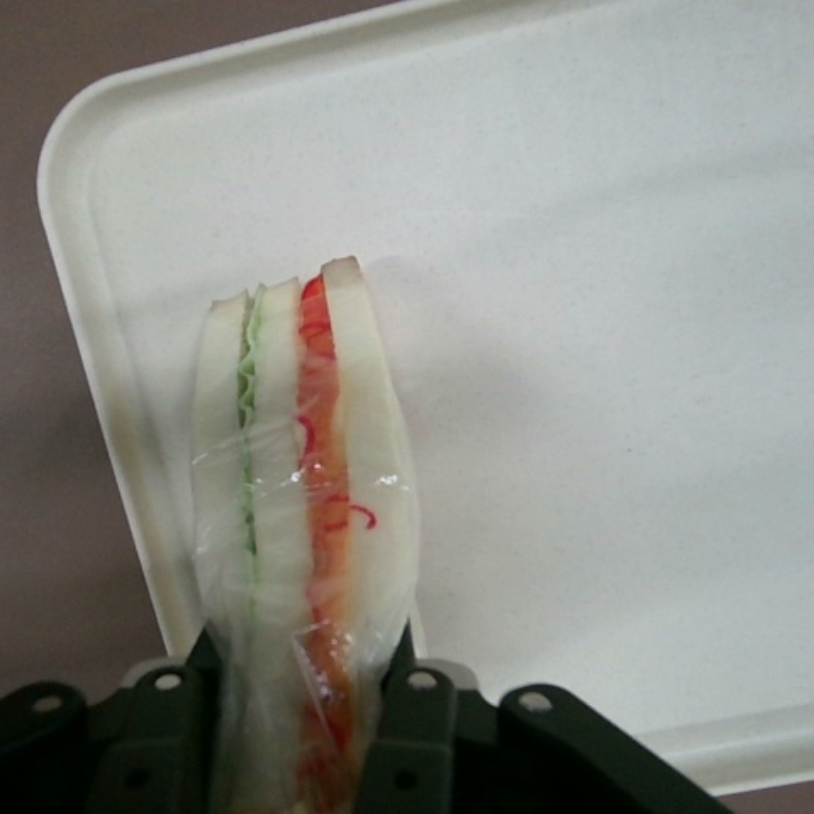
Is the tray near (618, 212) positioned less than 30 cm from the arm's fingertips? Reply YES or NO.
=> YES
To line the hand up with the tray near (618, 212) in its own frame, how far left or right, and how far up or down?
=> right by 9.2 cm / up by 10.7 cm
